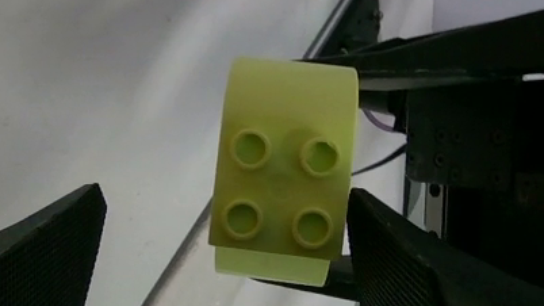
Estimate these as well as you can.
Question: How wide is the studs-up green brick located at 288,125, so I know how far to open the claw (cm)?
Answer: 3.1 cm

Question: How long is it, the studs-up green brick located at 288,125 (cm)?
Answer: 5.5 cm

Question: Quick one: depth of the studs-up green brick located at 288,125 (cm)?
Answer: 12.6 cm

